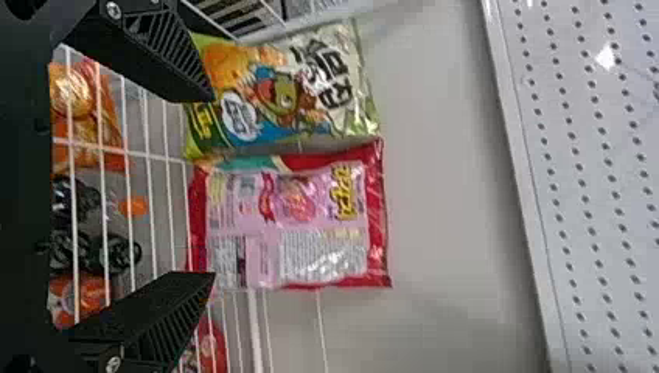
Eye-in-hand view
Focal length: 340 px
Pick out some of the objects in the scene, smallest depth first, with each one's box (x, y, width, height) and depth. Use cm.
- white perforated metal panel: [483, 0, 176, 373]; 33.9 cm
- pink snack bag: [190, 141, 200, 148]; 36.7 cm
- green snack bag: [185, 22, 194, 137]; 37.9 cm
- orange snack bag: [48, 274, 58, 55]; 39.5 cm
- orange snack bag: [48, 59, 76, 115]; 42.7 cm
- white wire basket: [53, 0, 322, 373]; 52.5 cm

